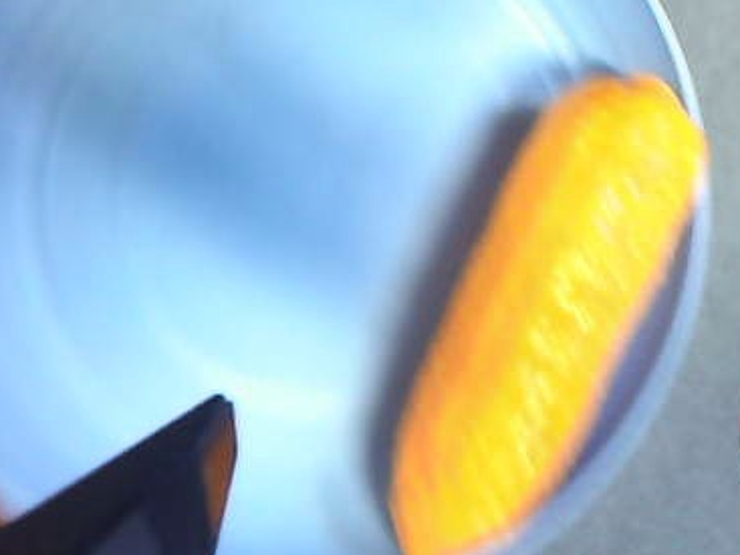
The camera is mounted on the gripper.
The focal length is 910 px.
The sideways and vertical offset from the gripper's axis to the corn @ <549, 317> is 1.4 cm right and 4.8 cm down.
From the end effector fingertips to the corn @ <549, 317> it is 12.7 cm.
